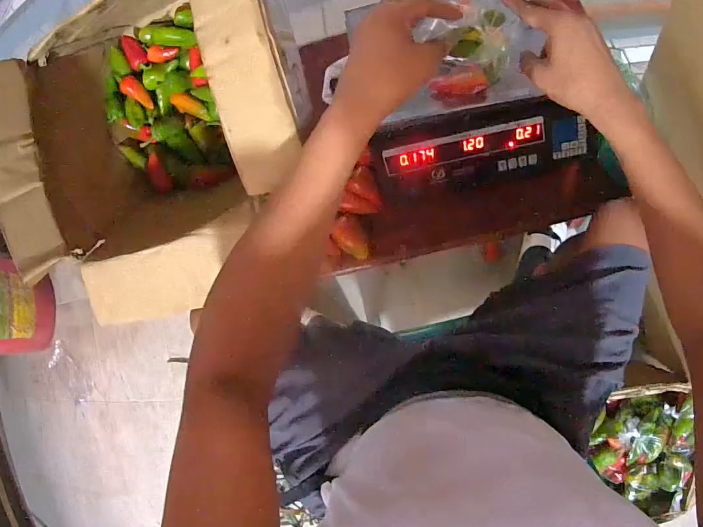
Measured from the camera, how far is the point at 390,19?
0.898 feet

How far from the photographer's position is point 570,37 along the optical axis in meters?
0.265

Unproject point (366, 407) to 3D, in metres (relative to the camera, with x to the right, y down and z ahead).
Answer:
(0.015, 0.185, 0.494)

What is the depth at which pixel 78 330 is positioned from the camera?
1.377 metres

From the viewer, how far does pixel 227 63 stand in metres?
0.331

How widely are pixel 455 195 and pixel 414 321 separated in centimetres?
47.5

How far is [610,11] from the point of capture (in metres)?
0.875

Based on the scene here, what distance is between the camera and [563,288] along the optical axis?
1.616 ft

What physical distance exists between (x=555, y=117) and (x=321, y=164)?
0.406 metres

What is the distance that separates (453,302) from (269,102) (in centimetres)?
76.1

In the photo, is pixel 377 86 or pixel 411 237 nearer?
pixel 377 86

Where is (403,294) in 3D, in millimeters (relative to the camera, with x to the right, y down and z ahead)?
(132, 81, 1031)

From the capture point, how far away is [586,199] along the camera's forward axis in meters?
0.577

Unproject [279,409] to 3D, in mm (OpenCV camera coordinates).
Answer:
(-102, 201, 525)

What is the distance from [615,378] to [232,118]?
547 mm

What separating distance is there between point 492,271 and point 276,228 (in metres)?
0.783

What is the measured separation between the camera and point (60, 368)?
55.82 inches

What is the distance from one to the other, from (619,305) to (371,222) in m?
0.383

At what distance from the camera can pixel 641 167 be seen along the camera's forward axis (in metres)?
0.251
